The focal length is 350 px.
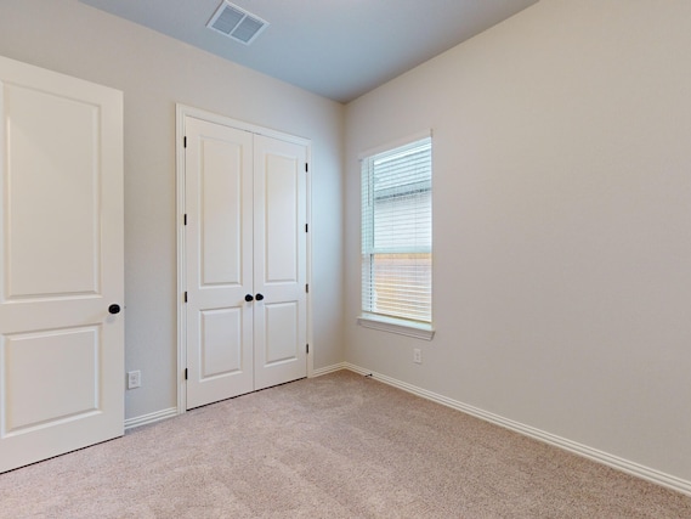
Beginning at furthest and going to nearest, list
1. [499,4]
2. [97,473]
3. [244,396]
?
[244,396]
[499,4]
[97,473]

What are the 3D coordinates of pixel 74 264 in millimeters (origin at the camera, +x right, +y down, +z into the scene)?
(-1675, 30, 2085)

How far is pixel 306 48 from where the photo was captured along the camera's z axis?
9.09 ft

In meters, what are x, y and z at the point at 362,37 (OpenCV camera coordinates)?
(0.12, -1.68, 2.65)

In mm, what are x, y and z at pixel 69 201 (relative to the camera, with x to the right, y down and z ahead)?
(-1692, -357, 2068)

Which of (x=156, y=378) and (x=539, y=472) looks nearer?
(x=539, y=472)

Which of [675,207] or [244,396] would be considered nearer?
[675,207]

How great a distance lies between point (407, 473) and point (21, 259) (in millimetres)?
2497

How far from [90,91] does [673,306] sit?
11.7 feet

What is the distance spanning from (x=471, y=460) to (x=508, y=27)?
2.88 metres

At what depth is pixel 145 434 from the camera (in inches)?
91.1

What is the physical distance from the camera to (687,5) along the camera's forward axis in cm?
185

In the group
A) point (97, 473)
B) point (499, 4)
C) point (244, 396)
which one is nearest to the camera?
point (97, 473)

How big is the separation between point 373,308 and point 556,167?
78.8 inches

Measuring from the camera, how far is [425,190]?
3.09 m

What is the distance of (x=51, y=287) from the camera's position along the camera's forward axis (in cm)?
201

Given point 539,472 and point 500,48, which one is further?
point 500,48

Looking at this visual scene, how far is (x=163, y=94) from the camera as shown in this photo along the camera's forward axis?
2.58m

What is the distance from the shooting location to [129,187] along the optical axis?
242cm

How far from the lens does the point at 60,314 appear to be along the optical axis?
203 centimetres

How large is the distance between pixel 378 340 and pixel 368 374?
15.0 inches

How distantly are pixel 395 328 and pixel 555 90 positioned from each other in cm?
218

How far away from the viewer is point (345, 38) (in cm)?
266
